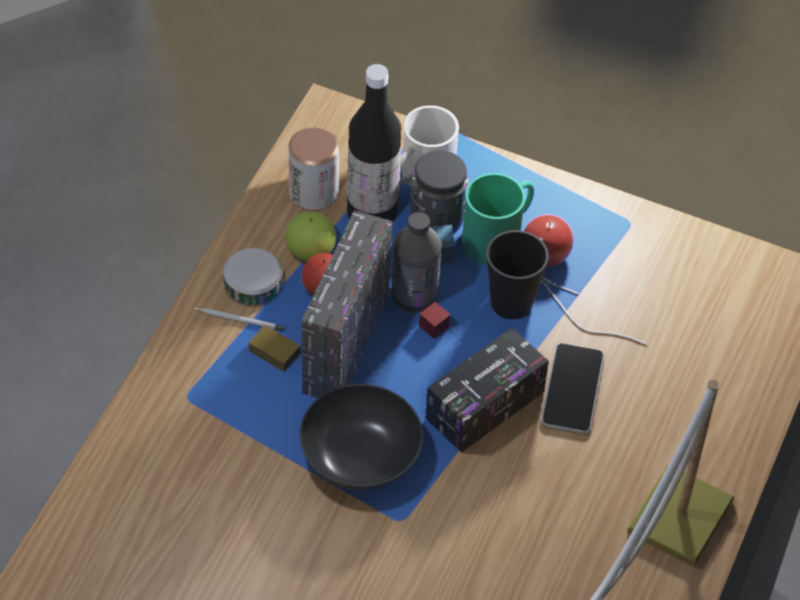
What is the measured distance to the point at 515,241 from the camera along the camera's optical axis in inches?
126.22

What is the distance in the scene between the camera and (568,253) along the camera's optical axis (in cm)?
327.1

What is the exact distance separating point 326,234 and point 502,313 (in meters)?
0.28

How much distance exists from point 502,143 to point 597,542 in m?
1.77

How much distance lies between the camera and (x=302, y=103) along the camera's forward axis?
348.0 centimetres

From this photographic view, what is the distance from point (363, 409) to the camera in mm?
3115

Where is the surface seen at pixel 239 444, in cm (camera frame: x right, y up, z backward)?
(-22.1, -19.9, -309.4)

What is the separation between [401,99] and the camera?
186.29 inches

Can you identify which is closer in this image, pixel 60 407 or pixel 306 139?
pixel 306 139

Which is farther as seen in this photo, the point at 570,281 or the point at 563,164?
the point at 563,164

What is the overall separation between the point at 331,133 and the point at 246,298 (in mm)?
281

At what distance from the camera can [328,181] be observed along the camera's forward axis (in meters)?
3.31

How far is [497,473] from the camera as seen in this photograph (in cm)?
307.9

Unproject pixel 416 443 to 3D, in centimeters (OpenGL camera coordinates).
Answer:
(2.2, -19.6, -306.4)

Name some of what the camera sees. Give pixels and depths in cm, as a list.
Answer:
- mug [492, 211]: 332.9 cm
- box [486, 389]: 307.0 cm

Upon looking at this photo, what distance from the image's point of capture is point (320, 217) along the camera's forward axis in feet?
10.69

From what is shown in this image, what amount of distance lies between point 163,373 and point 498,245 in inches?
19.98

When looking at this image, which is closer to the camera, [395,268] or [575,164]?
[395,268]
